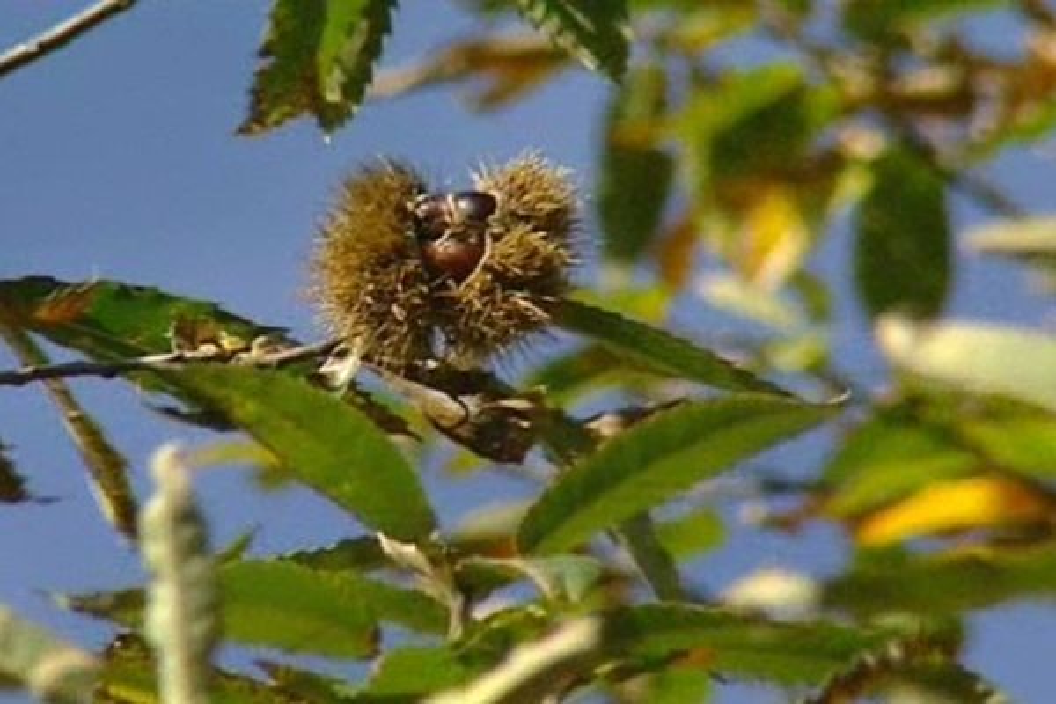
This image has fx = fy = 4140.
(1) Is the green leaf @ (289, 606) at less than 200 centimetres from the camera?
Solution: yes
(2) When you look at this photo, can you tell me which of the two, the spot at pixel (947, 599) or the spot at pixel (414, 548), is positioned farther away from the camera that took it?
Solution: the spot at pixel (414, 548)
(3) how far between the spot at pixel (565, 233) and the green leaf @ (289, 606)
Solution: approximately 32.4 centimetres
(4) What distance is there between the spot at pixel (643, 535) and the spot at pixel (947, 599)?
Solution: approximately 34.9 centimetres
(5) How far does the camera sit from the spot at pixel (643, 535)?
Solution: approximately 97.6 centimetres
(6) What depth would a depth sensor at the camera report for the spot at pixel (565, 233)?
Solution: approximately 119.5 centimetres
